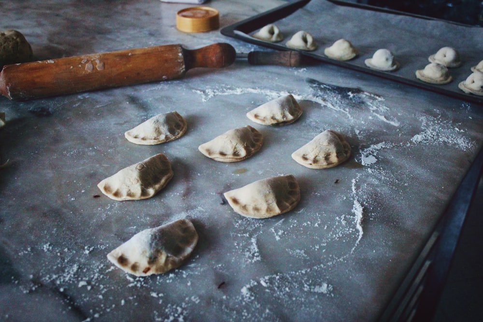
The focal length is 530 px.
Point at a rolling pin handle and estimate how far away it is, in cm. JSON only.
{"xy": [210, 56], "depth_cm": 79.1}
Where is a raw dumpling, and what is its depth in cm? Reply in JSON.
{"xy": [156, 249], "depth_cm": 52.0}
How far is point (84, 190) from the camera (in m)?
0.595
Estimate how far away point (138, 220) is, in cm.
56.4
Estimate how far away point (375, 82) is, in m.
0.793
